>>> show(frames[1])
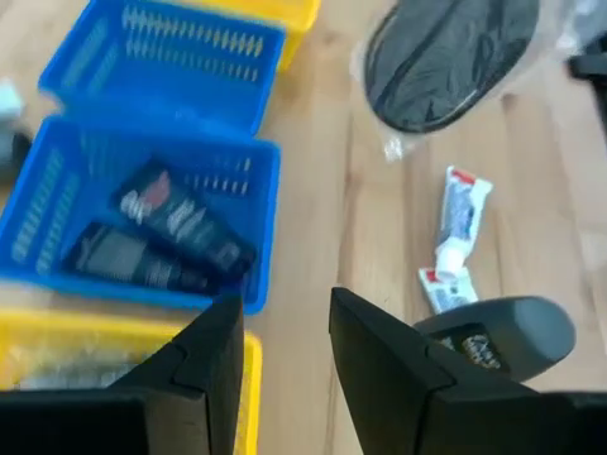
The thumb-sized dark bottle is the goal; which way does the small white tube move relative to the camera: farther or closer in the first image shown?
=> Closer
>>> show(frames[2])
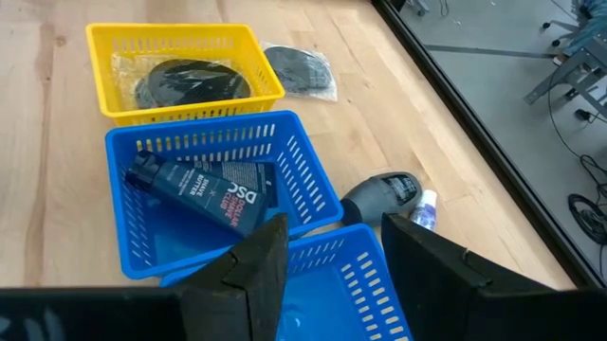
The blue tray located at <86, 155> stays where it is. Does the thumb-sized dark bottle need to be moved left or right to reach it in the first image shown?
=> Left
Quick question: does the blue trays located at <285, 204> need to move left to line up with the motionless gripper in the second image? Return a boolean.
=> False
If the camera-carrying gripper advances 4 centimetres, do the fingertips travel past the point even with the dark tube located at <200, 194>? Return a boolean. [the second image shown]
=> False
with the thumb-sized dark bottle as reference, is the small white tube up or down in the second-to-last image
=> Up
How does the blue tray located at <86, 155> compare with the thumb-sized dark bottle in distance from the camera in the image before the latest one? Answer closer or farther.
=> Farther
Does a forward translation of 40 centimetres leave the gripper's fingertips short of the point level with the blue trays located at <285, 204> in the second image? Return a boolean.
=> False
